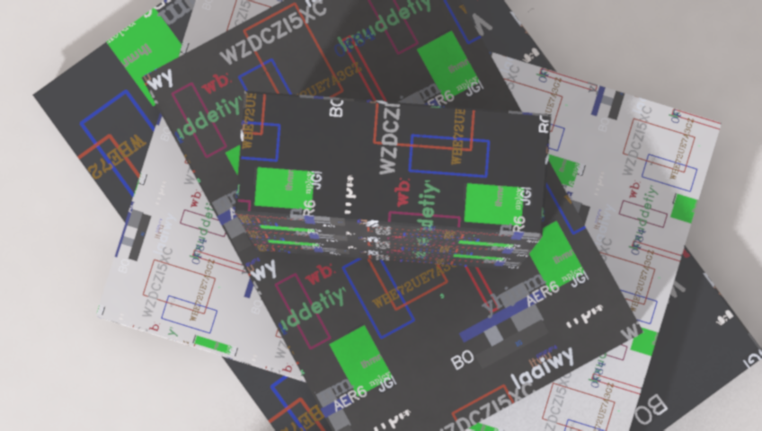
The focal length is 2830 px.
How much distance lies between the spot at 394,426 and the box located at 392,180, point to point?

Around 18.4 centimetres

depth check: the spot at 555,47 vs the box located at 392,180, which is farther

The spot at 555,47

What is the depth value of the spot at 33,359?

Around 110.0 centimetres

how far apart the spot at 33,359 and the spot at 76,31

Around 12.9 centimetres

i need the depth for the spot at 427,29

Around 104.4 centimetres

